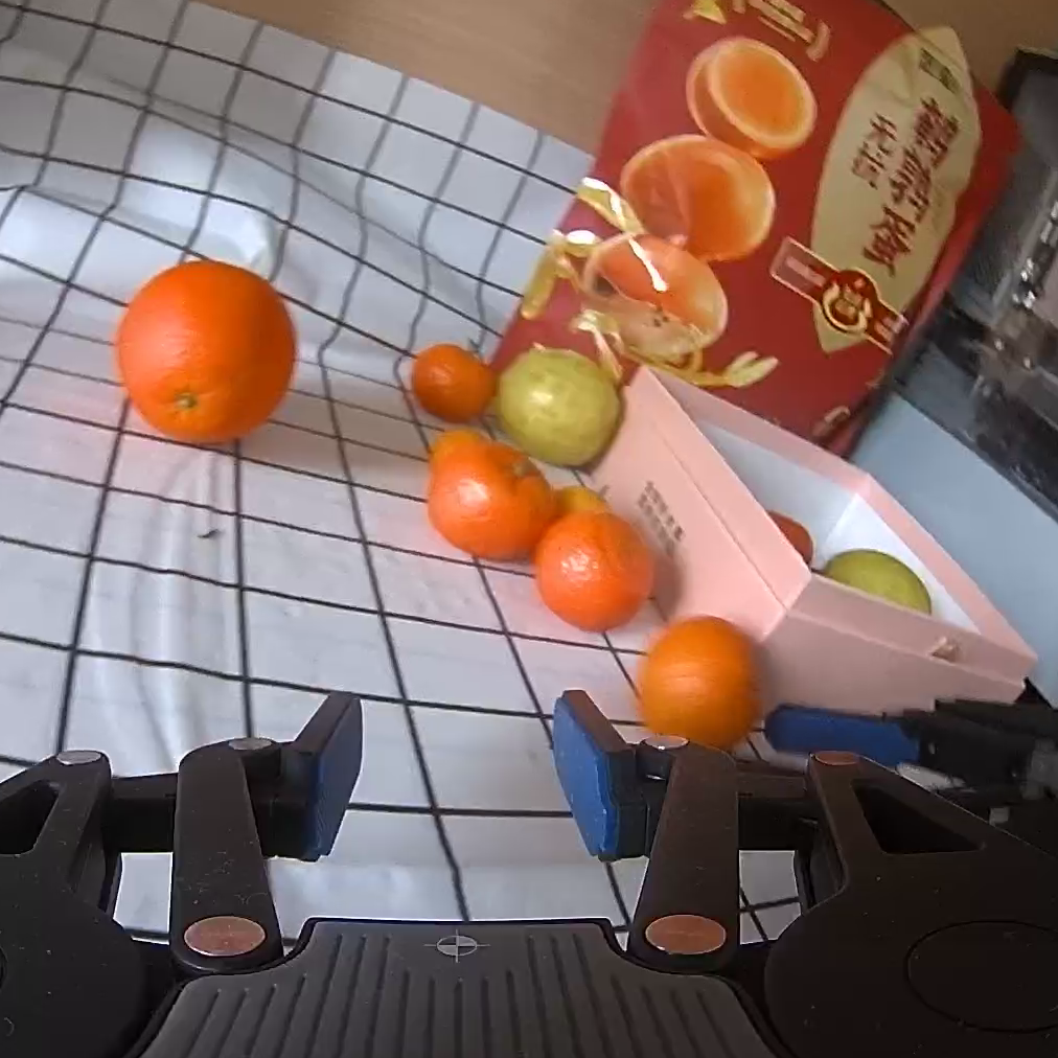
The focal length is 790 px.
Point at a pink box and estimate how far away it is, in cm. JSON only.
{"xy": [692, 468], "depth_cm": 35.3}
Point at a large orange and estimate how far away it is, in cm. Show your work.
Pixel: (594, 568)
Edges: (543, 536), (643, 603)
Size in the image = sqrt((643 - 543)^2 + (603 - 536)^2) = 120 px
Physical size ≈ 4.6 cm
Depth = focal length * physical size / size in the image = 790 * 4.6 / 120 = 30.3 cm
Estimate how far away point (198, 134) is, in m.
0.37
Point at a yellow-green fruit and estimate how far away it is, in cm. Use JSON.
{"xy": [872, 572], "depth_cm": 36.4}
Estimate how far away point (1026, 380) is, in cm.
45.1
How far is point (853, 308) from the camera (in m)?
0.43
